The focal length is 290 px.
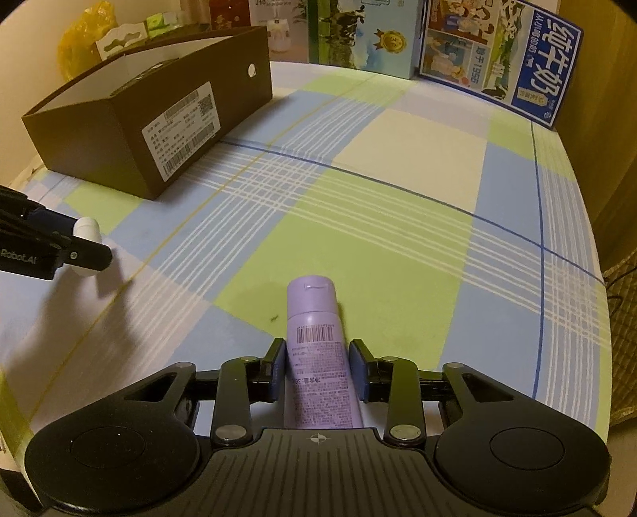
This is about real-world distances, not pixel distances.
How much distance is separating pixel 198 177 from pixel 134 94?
0.374 feet

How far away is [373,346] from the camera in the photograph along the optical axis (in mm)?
175

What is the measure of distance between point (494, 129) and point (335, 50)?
0.330 m

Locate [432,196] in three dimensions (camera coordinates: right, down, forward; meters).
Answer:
(0.105, -0.073, 0.254)

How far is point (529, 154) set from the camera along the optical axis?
31.4cm

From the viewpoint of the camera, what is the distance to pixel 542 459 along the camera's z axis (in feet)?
0.126

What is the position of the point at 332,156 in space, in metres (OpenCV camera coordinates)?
(0.015, -0.122, 0.289)

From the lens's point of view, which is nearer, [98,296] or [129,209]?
[98,296]

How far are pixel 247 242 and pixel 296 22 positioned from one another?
0.504 meters

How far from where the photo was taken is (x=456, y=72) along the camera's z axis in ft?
1.344

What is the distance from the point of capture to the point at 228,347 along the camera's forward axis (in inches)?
6.85

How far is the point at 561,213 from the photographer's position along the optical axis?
0.247 metres

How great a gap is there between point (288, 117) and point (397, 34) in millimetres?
279

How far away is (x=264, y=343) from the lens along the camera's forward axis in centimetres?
17.6

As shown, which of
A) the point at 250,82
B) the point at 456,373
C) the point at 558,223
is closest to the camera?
the point at 456,373

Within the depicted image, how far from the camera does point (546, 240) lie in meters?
0.224

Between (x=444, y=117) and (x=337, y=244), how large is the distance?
293 millimetres

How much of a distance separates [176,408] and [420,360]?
14.4 cm

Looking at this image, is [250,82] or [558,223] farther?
[250,82]

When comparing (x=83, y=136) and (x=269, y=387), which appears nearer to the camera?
(x=269, y=387)

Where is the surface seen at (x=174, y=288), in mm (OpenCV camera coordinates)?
(-104, 9, 199)

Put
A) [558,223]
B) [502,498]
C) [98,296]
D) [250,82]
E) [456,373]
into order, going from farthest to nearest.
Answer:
[250,82], [558,223], [98,296], [456,373], [502,498]

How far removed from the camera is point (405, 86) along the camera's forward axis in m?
0.419
